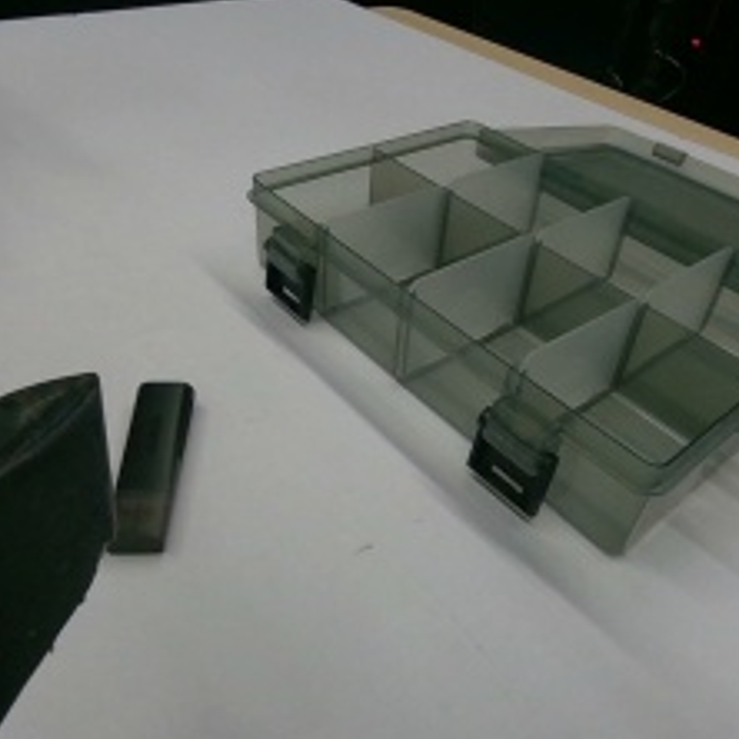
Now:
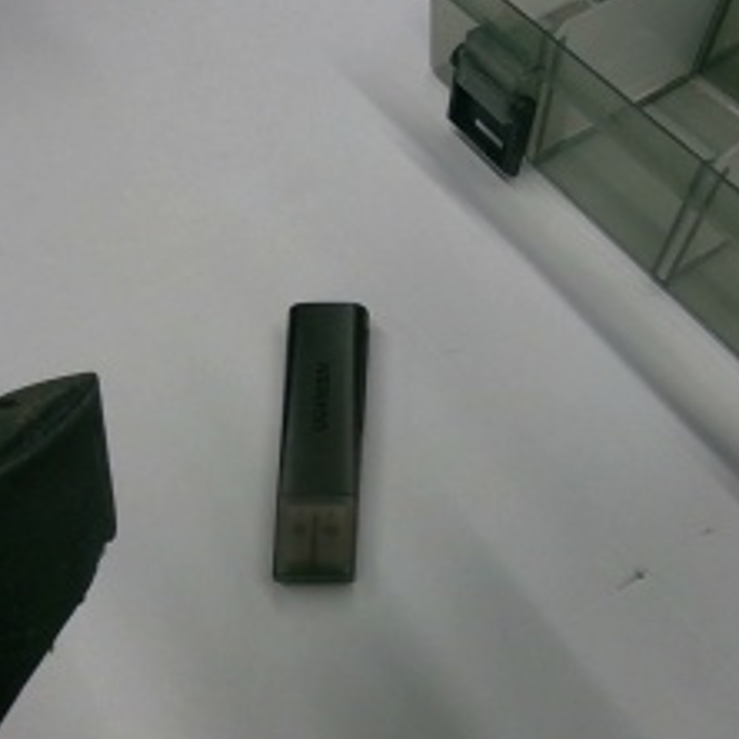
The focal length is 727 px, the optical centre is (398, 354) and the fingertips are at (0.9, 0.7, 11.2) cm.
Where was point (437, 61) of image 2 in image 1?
[260, 255]
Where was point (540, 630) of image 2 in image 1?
[296, 579]
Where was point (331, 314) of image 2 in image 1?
[166, 387]
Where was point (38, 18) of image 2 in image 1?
out of view
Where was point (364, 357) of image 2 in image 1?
[188, 418]
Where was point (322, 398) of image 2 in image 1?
[153, 436]
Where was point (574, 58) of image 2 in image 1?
[336, 240]
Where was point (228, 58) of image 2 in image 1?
[112, 251]
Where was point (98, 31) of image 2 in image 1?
[15, 232]
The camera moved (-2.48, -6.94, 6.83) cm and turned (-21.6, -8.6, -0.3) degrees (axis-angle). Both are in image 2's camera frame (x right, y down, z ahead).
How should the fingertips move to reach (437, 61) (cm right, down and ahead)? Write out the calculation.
Match in image 1: (260, 255)
Lens distortion: small
Corrected for the turn = (260, 255) rotated by (21.6, 8.6, 0.3) degrees = (362, -51)
Parallax in y = -51 − 61 = -112 px
Pixels from centre = -51 − 354 = -405 px
Depth = (focal length × move down − pixels from centre × move ahead) / parallax = (727 × (-6.94) − (-405) × 6.83) / (-112) = (-5045.38 − (-2766.15)) / (-112) = -2279.23 / (-112) = 20.4 cm
Right of the camera = (x − centre x) × depth / focal length = (437 − 398) × 20.4 / 727 = 1.1 cm
Down from the camera = (y − centre y) × depth / focal length = (61 − 354) × 20.4 / 727 = -8.2 cm
Offset = (right, down, depth) − fingertips = (1.1, -8.2, 20.4) − (0.9, 0.7, 11.2) = (0.2, -8.9, 9.2) cm
If I closed now, would that point be between the fingertips? no
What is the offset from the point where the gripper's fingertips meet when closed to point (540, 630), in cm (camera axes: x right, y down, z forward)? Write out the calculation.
Match in image 1: (296, 579)
Lens distortion: small
Corrected for the turn = (296, 579) rotated by (21.6, 8.6, 0.3) degrees = (409, 297)
Parallax in y = 297 − 630 = -333 px
Pixels from centre = 297 − 354 = -57 px
Depth = (focal length × move down − pixels from centre × move ahead) / parallax = (727 × (-6.94) − (-57) × 6.83) / (-333) = (-5045.38 − (-389.31)) / (-333) = -4656.07 / (-333) = 14.0 cm
Right of the camera = (x − centre x) × depth / focal length = (540 − 398) × 14.0 / 727 = 2.7 cm
Down from the camera = (y − centre y) × depth / focal length = (630 − 354) × 14.0 / 727 = 5.3 cm
Offset = (right, down, depth) − fingertips = (2.7, 5.3, 14.0) − (0.9, 0.7, 11.2) = (1.8, 4.6, 2.8) cm
If I closed now, would that point be between the fingertips? no
